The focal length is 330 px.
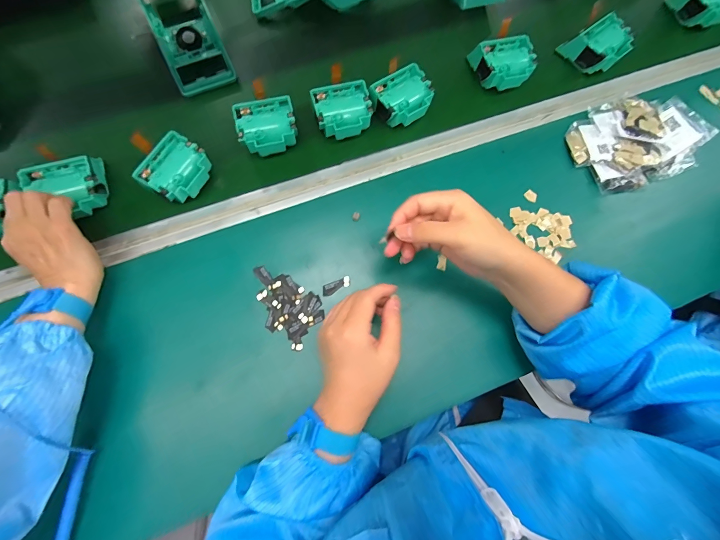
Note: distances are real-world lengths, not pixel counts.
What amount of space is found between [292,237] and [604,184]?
1.440 feet

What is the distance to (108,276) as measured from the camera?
1.294 ft

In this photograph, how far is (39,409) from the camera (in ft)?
0.948

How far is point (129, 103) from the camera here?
1.555ft

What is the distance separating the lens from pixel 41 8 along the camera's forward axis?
53.0 cm

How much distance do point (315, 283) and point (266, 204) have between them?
12.4 centimetres

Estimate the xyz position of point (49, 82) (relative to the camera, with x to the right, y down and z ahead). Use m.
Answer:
(-0.450, -0.271, 0.480)

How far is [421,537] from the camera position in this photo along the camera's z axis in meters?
0.239

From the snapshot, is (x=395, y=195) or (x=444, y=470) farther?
(x=395, y=195)

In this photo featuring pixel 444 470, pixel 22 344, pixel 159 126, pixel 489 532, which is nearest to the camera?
pixel 489 532

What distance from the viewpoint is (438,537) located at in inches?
9.36

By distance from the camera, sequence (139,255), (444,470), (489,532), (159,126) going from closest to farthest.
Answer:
(489,532) < (444,470) < (139,255) < (159,126)

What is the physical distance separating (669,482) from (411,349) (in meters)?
0.261

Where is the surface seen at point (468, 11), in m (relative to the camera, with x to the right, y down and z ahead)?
(0.167, -0.399, 0.512)

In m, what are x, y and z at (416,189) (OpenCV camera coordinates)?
(0.078, -0.110, 0.455)

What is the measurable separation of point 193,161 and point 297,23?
1.003 feet

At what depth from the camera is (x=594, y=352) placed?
0.325 meters

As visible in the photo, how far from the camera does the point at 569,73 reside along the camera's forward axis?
53.4cm

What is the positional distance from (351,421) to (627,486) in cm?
20.6

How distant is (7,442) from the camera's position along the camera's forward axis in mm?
278

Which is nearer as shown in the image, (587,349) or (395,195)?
(587,349)

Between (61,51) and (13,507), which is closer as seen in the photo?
(13,507)

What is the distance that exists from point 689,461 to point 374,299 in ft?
0.808
